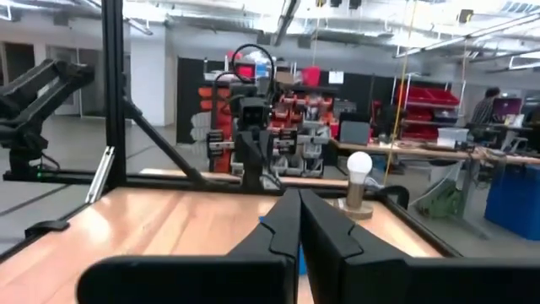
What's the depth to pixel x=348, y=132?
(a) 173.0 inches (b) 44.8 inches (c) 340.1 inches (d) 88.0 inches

(d)

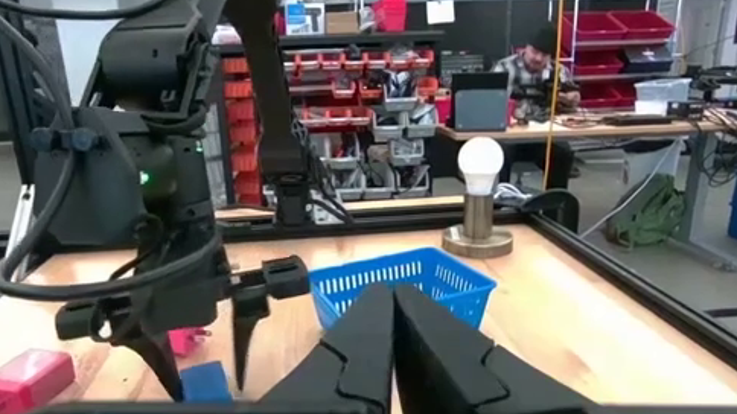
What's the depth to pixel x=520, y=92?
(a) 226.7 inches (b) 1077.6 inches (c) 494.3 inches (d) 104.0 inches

(d)

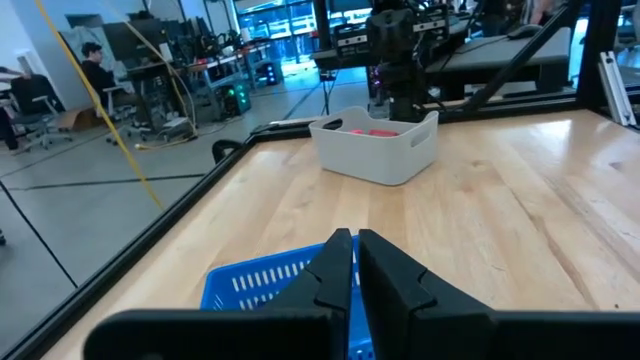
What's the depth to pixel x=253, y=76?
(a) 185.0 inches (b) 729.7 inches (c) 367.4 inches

(a)

